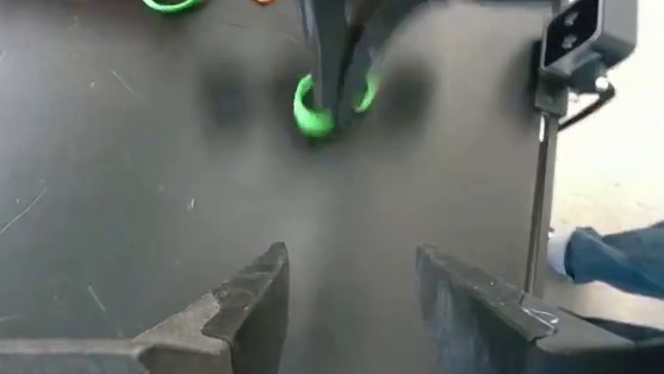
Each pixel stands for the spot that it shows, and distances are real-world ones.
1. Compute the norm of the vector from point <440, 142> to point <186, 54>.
15.9 cm
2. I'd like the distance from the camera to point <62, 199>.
18.9 cm
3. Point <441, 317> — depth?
8.9 cm
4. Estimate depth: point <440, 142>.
23.8 cm
